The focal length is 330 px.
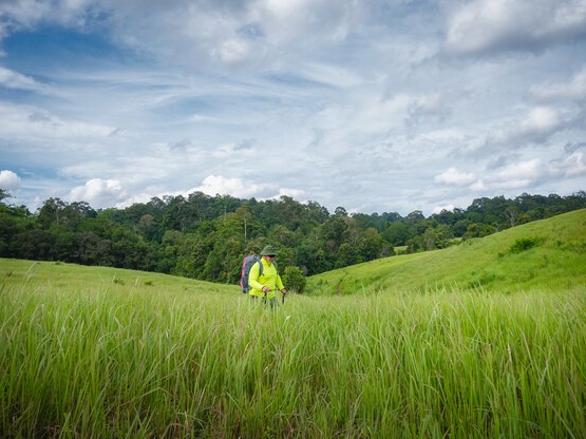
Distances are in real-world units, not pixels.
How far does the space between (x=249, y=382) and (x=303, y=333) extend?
950 millimetres

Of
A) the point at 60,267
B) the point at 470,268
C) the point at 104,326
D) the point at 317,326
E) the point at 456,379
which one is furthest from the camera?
the point at 60,267

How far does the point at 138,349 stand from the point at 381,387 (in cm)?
180

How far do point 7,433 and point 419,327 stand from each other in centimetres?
302

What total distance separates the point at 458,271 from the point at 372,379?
31253 mm

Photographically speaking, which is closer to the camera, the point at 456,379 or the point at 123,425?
the point at 123,425

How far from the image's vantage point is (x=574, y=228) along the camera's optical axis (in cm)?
2606

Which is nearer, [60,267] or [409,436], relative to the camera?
[409,436]

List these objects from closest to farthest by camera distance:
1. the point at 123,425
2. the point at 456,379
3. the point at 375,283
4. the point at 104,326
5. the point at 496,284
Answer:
the point at 123,425, the point at 456,379, the point at 104,326, the point at 496,284, the point at 375,283

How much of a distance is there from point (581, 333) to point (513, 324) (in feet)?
1.71

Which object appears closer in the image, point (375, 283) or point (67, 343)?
point (67, 343)

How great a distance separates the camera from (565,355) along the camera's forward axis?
209 centimetres

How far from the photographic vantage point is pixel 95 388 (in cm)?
198

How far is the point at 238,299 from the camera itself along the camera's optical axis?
4.95 metres

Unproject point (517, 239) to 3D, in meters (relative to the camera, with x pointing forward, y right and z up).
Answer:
(28.43, 19.20, -1.70)

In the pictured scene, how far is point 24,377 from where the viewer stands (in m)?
1.99

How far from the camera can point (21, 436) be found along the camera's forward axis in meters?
1.67

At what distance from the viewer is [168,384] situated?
2.27 meters

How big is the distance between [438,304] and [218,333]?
7.78 ft

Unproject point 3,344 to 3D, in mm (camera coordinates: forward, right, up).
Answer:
(2060, -1826, -792)

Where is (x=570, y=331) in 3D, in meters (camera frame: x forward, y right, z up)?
(2.45, 2.04, -0.83)

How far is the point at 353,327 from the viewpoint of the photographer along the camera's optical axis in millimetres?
3330

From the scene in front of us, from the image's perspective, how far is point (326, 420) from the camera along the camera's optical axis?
1994 mm
